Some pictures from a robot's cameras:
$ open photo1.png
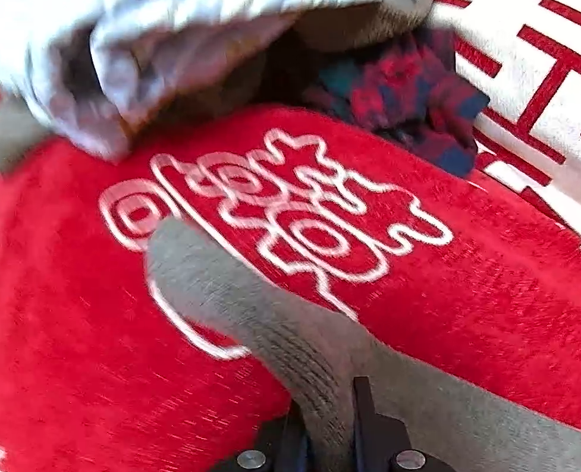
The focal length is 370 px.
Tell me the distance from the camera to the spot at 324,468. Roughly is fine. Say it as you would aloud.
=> ninety millimetres
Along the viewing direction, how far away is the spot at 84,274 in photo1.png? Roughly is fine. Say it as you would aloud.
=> one hundred eighty-seven millimetres
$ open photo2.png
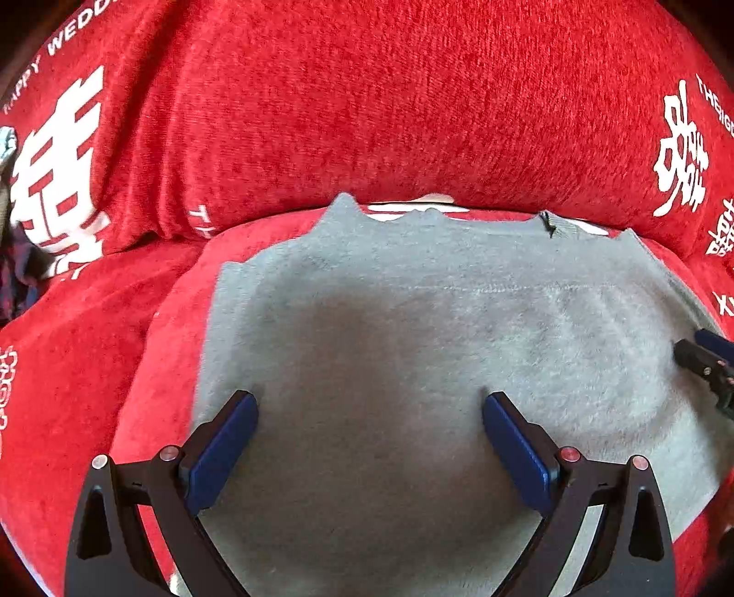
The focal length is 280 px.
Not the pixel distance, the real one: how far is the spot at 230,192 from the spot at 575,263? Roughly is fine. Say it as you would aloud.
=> three hundred seven millimetres
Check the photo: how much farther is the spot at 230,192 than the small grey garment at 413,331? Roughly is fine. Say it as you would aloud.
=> eighty-seven millimetres
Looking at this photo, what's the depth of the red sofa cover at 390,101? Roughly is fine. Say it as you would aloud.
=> one hundred sixty-two millimetres
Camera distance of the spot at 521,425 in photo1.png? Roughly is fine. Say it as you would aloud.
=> one hundred seventeen millimetres
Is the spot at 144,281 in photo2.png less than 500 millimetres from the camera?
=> yep
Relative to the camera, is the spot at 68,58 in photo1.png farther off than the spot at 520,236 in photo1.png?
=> nope
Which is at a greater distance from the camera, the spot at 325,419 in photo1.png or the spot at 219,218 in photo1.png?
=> the spot at 219,218 in photo1.png
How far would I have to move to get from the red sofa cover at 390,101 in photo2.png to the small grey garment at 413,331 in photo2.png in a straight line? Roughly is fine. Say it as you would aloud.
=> one hundred sixty-two millimetres
